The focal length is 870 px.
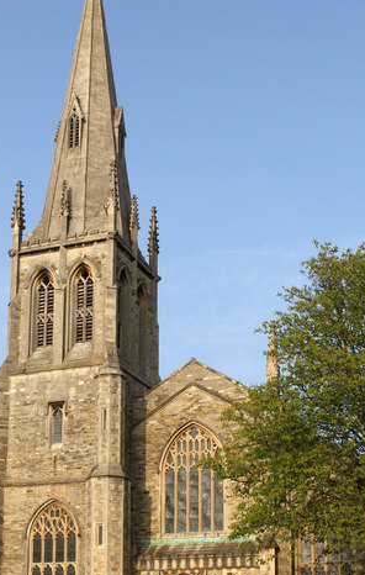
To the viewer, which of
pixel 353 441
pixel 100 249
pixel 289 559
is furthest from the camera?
pixel 100 249

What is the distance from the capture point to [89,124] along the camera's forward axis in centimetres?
4370

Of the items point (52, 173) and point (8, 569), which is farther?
point (52, 173)

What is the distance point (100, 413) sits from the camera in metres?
34.9

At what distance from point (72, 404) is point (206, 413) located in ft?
19.1

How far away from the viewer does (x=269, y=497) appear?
25.2 meters

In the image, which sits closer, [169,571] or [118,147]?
[169,571]

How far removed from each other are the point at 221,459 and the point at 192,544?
7.80m

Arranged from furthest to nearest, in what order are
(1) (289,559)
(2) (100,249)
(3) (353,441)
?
1. (2) (100,249)
2. (1) (289,559)
3. (3) (353,441)

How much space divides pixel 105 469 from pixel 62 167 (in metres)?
16.4

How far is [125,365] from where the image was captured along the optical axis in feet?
124

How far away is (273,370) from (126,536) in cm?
866

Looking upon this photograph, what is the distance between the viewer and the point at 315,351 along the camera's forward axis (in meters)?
25.4

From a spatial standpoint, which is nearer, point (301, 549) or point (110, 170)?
point (301, 549)

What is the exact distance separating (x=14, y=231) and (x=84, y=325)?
20.8ft

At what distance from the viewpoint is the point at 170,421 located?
36.0 metres

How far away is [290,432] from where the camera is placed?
25513 millimetres

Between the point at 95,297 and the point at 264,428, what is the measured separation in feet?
48.1

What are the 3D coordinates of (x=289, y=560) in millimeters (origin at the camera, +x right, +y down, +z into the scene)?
(3956, 10130, 32054)

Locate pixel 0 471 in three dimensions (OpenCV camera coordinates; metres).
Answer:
(-7.71, 7.82, 36.61)

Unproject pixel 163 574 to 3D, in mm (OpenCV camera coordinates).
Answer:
(-735, 11034, 33204)

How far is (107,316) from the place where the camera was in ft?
124

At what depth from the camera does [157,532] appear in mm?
34447
